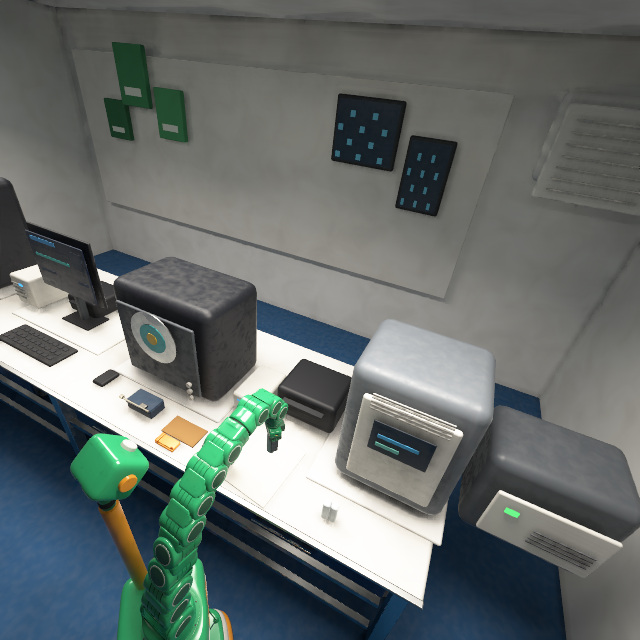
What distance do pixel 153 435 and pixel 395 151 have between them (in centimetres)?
288.8

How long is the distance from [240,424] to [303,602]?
1.60 metres

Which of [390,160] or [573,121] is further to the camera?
[390,160]

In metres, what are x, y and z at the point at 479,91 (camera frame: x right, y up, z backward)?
(1.227, 1.757, -2.643)

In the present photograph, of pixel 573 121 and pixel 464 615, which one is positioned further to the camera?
pixel 573 121

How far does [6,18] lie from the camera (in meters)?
3.68

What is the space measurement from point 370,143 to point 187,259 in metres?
3.15

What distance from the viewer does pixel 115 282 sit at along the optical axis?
189.0cm

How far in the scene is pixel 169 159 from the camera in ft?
13.77

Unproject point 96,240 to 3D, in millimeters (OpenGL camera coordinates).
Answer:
(-3477, 1237, -5346)

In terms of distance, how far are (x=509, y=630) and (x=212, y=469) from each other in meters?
2.19

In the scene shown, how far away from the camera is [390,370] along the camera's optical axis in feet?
4.44

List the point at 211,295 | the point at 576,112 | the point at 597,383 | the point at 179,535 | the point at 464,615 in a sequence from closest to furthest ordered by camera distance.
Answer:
the point at 179,535 → the point at 211,295 → the point at 464,615 → the point at 576,112 → the point at 597,383

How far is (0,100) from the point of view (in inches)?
151.11

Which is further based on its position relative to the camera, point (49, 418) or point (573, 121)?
point (49, 418)

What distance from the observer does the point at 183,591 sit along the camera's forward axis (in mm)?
1078

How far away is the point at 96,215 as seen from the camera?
5.22 meters

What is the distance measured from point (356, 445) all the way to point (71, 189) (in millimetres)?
5430

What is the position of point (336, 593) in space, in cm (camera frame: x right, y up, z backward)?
(9.9, -163.6, -205.6)

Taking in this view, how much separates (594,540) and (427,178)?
8.879 ft

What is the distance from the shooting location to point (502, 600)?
83.19 inches

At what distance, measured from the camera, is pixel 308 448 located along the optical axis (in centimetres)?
187.4

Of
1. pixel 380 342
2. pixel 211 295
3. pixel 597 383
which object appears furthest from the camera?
pixel 597 383
